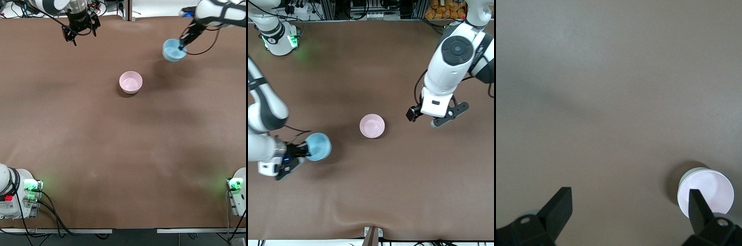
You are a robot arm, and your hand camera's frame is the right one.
> What's the spacing between the jaw tips and the white bowl at (686,178) in millimetres?
270 millimeters
